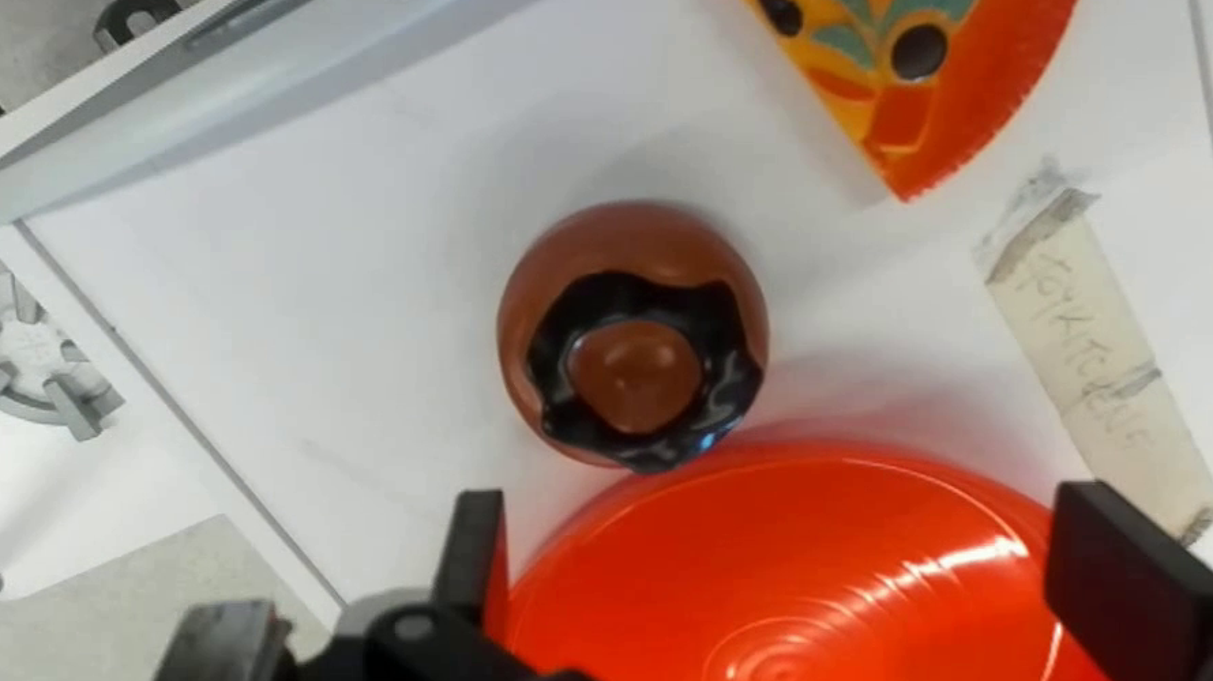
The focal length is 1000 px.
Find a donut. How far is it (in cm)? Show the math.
Location: (634, 368)
Endpoints: (498, 337), (769, 337)
Span in the image = 769 − 498 = 271 px
Real span ≈ 5.8 cm
Distance = focal length × real span / span in the image = 1000 × 5.8 / 271 = 21.4 cm
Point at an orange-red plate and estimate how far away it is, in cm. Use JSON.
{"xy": [807, 593], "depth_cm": 27.8}
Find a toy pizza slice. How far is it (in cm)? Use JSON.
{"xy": [930, 49], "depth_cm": 18.5}
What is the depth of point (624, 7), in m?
0.196
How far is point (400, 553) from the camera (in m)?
0.277
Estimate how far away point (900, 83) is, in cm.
18.8
